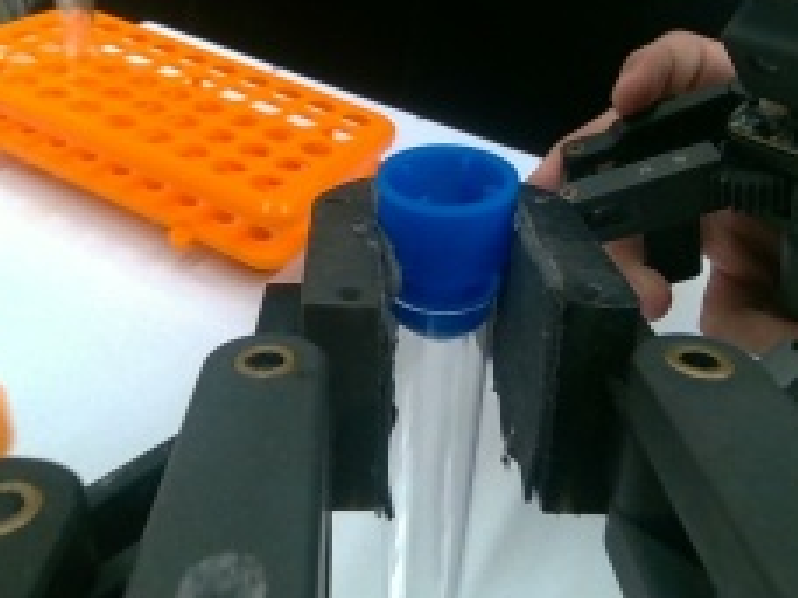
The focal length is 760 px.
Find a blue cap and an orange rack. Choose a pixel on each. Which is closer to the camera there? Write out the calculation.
Blue cap: pixel (446, 183), depth ≈ 10.9 cm
Orange rack: pixel (183, 134), depth ≈ 38.1 cm
Comparison: 10.9 < 38.1
Closer to the camera: blue cap
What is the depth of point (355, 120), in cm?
42.8
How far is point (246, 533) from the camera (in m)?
0.05
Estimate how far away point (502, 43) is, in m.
1.04
